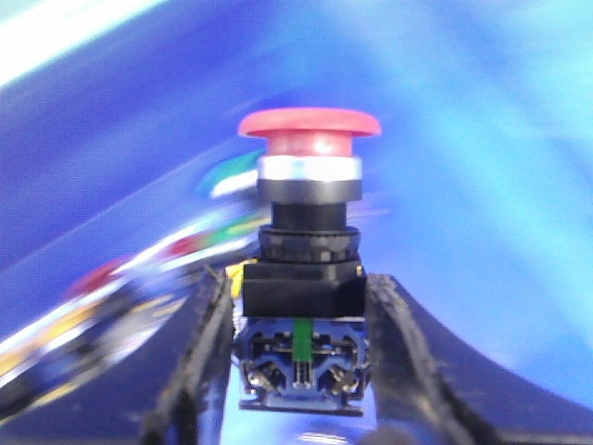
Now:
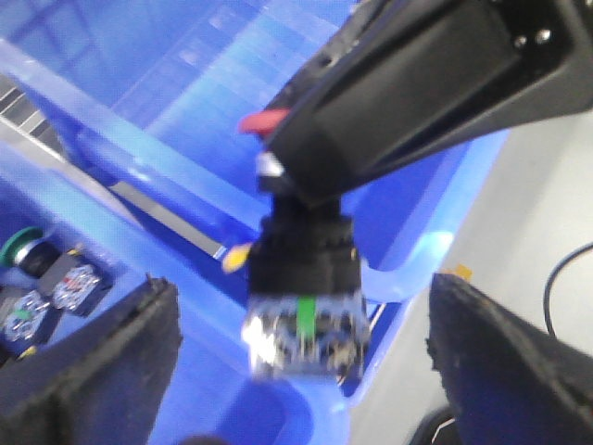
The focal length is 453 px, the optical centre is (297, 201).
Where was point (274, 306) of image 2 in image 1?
moved
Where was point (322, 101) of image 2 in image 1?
moved
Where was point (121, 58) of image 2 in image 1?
out of view
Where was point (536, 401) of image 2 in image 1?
on the gripper
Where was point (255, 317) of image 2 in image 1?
moved
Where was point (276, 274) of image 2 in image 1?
moved
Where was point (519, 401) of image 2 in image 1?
on the gripper
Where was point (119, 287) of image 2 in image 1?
hidden
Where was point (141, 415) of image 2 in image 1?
on the gripper
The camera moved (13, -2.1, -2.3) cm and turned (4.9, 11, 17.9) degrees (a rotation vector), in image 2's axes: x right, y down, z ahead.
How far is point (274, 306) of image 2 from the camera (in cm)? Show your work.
In image 1: it moved, so can't triangulate
Depth ≈ 13.5 cm
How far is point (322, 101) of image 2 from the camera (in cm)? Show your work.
In image 1: it moved, so can't triangulate
Depth ≈ 10.9 cm
